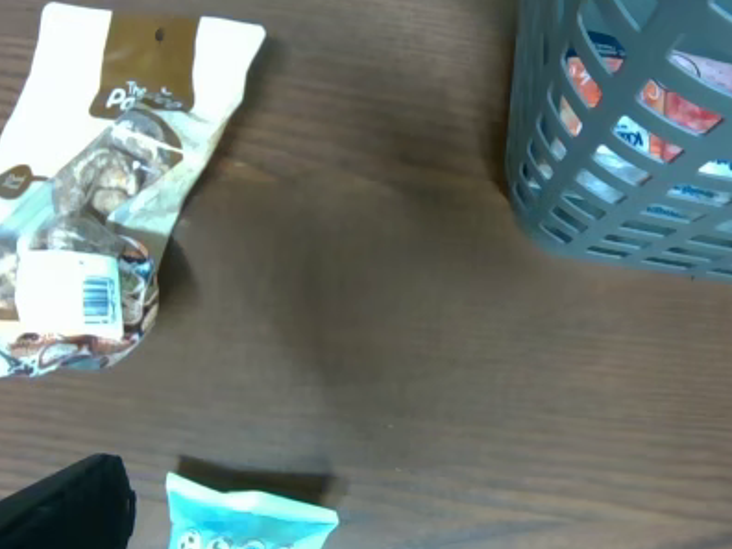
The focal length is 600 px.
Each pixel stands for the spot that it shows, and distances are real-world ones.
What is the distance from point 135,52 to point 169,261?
12.5 centimetres

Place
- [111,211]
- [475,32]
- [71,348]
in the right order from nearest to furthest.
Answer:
[71,348]
[111,211]
[475,32]

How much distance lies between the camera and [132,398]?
323 millimetres

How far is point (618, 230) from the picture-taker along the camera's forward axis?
0.901 ft

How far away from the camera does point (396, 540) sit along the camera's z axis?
30.7 cm

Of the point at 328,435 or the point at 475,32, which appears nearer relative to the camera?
the point at 328,435

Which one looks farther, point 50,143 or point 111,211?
point 50,143

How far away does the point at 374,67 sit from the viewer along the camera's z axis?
38.5cm

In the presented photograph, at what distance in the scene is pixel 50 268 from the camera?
292 mm

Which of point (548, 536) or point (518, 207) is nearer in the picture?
point (548, 536)

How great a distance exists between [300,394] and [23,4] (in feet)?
0.974

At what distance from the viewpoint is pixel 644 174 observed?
8.68 inches

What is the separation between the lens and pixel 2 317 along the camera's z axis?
30.1cm

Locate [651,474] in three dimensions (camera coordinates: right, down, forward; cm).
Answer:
(15.9, 11.1, 32.0)

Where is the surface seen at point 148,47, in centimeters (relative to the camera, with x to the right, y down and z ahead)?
(-12.5, -13.2, 35.9)

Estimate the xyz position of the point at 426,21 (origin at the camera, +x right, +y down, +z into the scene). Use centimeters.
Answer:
(4.0, -16.8, 39.7)

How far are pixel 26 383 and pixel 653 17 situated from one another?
0.327 metres

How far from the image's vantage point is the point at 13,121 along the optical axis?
0.362m

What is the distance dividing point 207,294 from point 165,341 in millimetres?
33

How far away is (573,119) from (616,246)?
0.101m

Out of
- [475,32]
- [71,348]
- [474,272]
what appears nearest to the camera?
[71,348]

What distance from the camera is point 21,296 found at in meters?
0.295

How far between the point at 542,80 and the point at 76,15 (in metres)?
0.285
